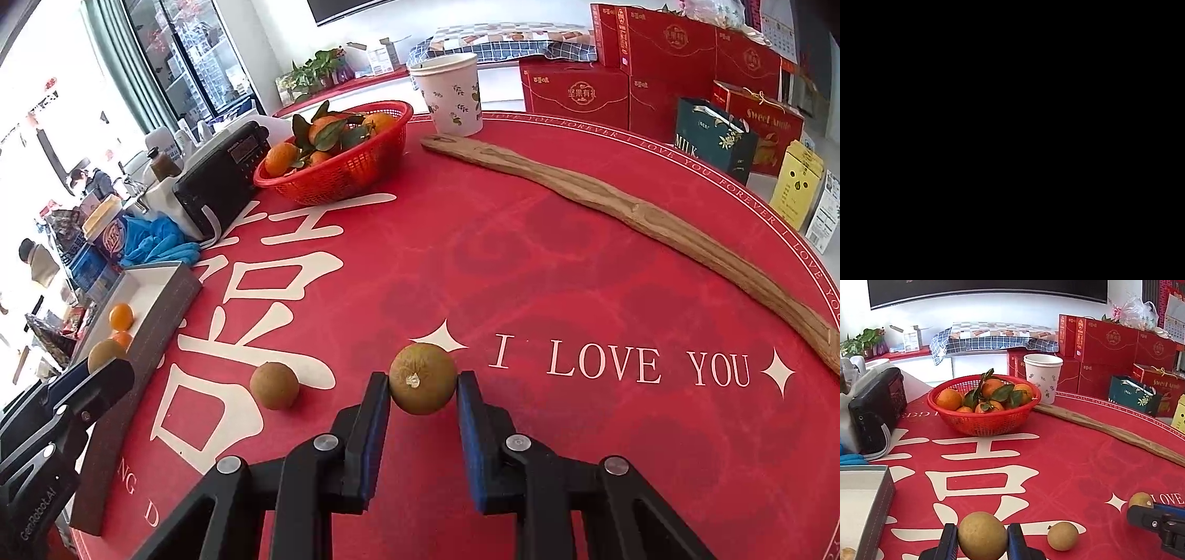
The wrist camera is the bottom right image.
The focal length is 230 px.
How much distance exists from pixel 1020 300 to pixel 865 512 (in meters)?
1.84

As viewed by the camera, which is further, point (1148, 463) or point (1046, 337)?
point (1046, 337)

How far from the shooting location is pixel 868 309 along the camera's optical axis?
149.8 cm

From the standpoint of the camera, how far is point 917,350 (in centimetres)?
158.8

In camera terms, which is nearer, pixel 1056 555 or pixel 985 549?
pixel 985 549

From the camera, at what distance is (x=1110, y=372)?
138.9 centimetres

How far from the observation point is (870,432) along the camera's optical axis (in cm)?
26.9

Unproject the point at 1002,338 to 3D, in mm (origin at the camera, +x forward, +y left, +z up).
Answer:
(1475, 54, 543)

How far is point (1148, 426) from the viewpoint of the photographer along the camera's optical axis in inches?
15.69

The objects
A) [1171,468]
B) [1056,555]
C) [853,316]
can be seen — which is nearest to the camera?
[1056,555]

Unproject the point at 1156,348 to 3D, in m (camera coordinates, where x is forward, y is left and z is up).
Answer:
(1.347, -1.002, 0.552)

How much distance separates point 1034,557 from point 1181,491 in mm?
279

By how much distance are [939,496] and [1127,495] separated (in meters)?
0.21

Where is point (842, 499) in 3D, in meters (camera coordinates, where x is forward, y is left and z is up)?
(0.205, 0.196, -0.083)

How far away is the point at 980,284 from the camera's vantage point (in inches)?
59.68

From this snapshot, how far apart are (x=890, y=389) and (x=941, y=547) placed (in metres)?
0.31

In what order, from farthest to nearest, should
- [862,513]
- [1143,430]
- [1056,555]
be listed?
[1143,430], [862,513], [1056,555]

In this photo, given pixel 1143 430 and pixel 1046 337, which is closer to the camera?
pixel 1143 430

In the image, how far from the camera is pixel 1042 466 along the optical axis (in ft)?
0.91

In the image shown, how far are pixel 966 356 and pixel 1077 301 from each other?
1027 mm

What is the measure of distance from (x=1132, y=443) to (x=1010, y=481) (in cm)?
20.9

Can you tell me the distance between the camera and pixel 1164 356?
136.8 cm

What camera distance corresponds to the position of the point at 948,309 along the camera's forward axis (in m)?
1.64
